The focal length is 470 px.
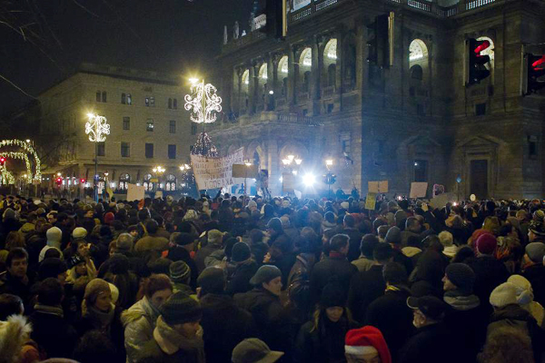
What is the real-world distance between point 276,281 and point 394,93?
129 ft

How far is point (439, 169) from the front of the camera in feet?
143

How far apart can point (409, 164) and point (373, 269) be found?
124 ft

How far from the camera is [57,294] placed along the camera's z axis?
4.10m

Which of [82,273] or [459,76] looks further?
[459,76]

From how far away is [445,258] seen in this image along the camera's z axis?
6625 millimetres

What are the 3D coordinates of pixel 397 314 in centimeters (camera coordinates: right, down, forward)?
(121, 129, 455)

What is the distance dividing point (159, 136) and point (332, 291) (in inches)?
2479

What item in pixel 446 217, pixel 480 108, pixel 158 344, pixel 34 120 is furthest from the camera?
pixel 34 120

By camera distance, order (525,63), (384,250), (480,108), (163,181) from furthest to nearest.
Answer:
(163,181) → (480,108) → (525,63) → (384,250)

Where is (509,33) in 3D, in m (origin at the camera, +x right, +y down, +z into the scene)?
(19.37, -12.16, 38.44)

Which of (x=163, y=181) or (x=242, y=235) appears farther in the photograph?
(x=163, y=181)

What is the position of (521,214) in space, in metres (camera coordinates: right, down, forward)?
(6.08, 0.81, 11.45)

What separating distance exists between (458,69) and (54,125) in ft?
184

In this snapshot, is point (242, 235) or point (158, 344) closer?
point (158, 344)

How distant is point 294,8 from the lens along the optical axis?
167 ft

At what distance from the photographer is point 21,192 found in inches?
2261

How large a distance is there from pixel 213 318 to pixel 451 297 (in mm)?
2259

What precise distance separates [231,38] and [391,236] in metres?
59.3

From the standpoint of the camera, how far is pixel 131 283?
5652mm

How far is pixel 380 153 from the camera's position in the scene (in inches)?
1576

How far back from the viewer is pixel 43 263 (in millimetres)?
5207

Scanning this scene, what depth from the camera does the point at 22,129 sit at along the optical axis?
7706cm
